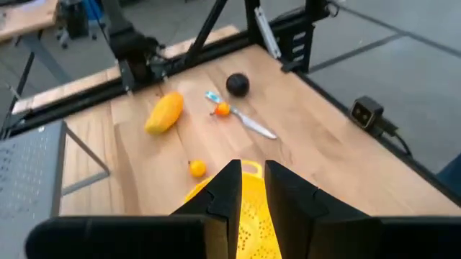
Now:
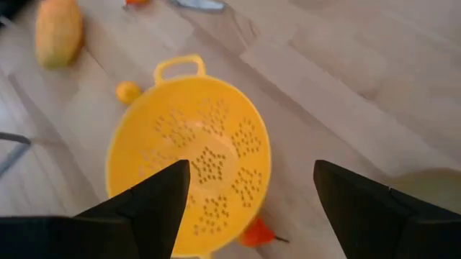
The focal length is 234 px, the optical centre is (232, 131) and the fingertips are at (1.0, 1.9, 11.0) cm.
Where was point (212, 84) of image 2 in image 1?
[261, 183]
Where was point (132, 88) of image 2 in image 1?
[202, 167]
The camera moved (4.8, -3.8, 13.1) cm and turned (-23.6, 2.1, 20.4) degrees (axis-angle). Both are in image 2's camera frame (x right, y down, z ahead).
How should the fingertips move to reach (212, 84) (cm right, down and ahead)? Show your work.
Match in image 1: (261, 183)
Lens distortion: small
With the camera's turn undone = (261, 183) rotated by (23.6, -2.1, -20.4) degrees = (252, 75)
Disparity in x = 252 - 212 = 40 px
Pixels from centre = 252 - 232 = 20 px
Depth = (focal length * move right - pixels from centre * move ahead) / disparity = (234 * 4.8 - 20 * 13.1) / 40 = (1123.2 - 262) / 40 = 861.2 / 40 = 21.5 cm
Right of the camera = (x - centre x) * depth / focal length = (212 - 232) * 21.5 / 234 = -1.8 cm
Down from the camera = (y - centre y) * depth / focal length = (84 - 131) * 21.5 / 234 = -4.3 cm
From the fingertips = (right, down, depth) - fingertips = (-1.8, -4.3, 21.5) - (1.0, 1.9, 11.0) = (-2.8, -6.2, 10.5) cm
Between the fingers? no
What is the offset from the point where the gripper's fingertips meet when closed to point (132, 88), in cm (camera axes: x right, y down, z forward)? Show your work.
Match in image 1: (202, 167)
Lens distortion: small
With the camera's turn undone = (202, 167) rotated by (23.6, -2.1, -20.4) degrees = (190, 81)
Disparity in x = 190 - 132 = 58 px
Pixels from centre = 190 - 232 = -42 px
Depth = (focal length * move right - pixels from centre * move ahead) / disparity = (234 * 4.8 - (-42) * 13.1) / 58 = (1123.2 - (-550.2)) / 58 = 1673.4 / 58 = 28.9 cm
Right of the camera = (x - centre x) * depth / focal length = (132 - 232) * 28.9 / 234 = -12.4 cm
Down from the camera = (y - centre y) * depth / focal length = (88 - 131) * 28.9 / 234 = -5.3 cm
From the fingertips = (right, down, depth) - fingertips = (-12.4, -5.3, 28.9) - (1.0, 1.9, 11.0) = (-13.4, -7.2, 17.9) cm
Between the fingers? no
